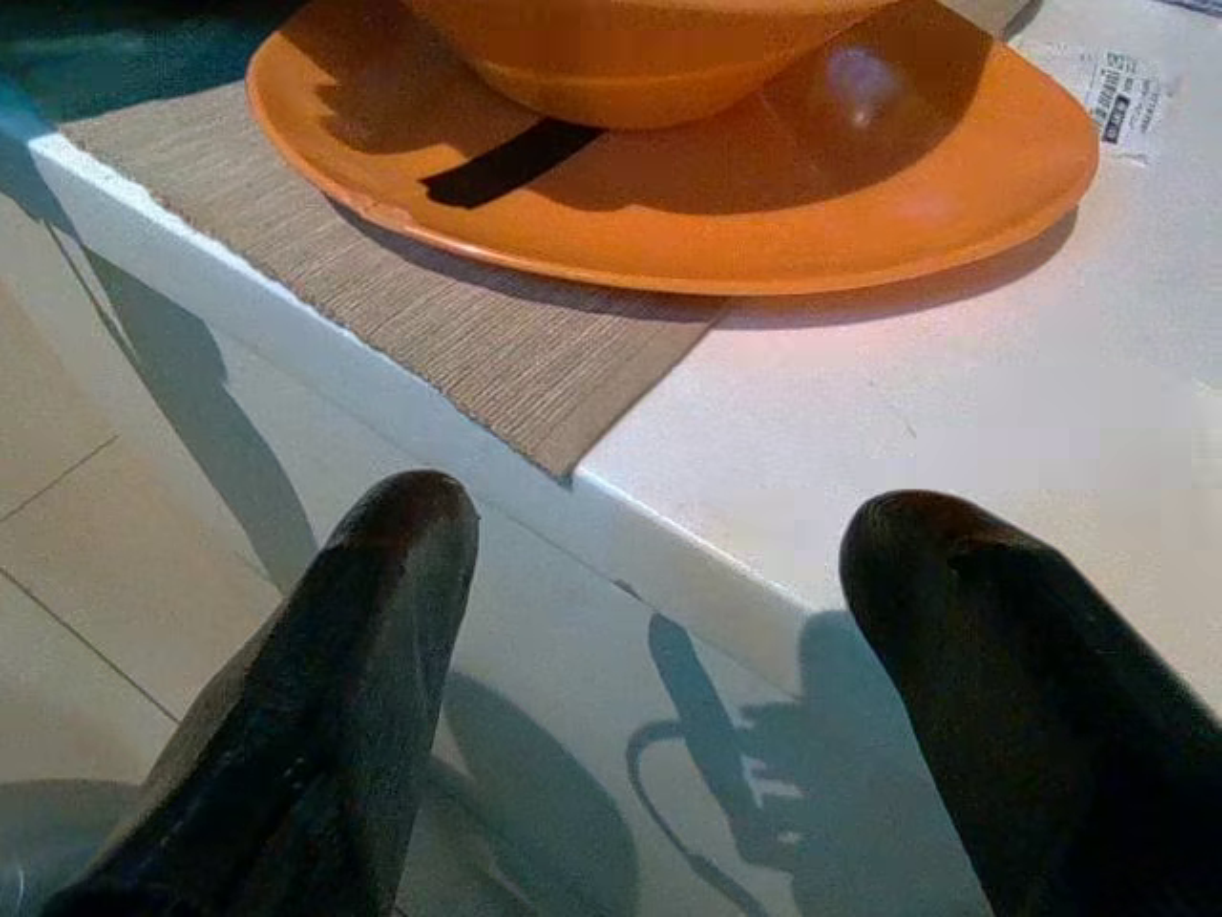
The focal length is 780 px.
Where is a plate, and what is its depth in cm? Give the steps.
Position in the image: (909, 151)
Opposite edges: (275, 147), (1096, 147)
Span in the image = 1096 - 275 = 821 px
Physical span: about 20.8 cm
Distance from the camera = focal length * physical span / span in the image = 780 * 20.8 / 821 = 19.8 cm
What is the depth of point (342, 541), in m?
0.079
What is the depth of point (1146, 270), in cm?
20.3
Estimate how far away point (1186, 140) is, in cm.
24.4
